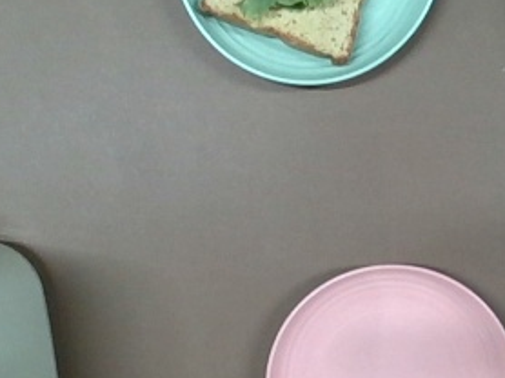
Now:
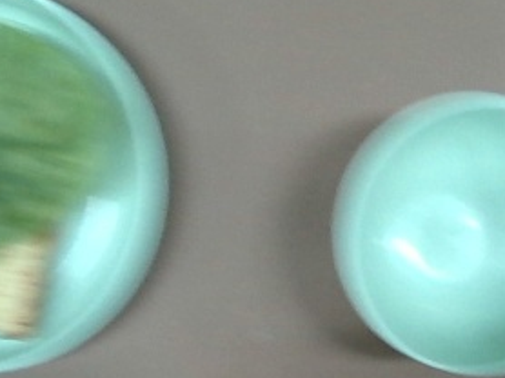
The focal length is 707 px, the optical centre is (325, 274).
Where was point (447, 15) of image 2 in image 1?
out of view
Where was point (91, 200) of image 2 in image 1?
out of view
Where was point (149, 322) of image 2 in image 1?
[426, 57]
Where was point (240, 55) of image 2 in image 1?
out of view
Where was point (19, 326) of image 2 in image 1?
[345, 51]
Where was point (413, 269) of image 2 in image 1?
out of view
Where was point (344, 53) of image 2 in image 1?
out of view
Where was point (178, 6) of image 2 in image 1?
out of view
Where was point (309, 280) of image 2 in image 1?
out of view
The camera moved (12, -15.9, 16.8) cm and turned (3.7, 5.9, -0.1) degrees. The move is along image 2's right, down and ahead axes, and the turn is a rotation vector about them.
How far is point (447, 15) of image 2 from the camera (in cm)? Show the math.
In image 1: out of view, so can't triangulate
Depth by eye ≈ 39.3 cm
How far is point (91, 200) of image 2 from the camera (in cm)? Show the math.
In image 1: out of view, so can't triangulate
Depth by eye ≈ 37.4 cm
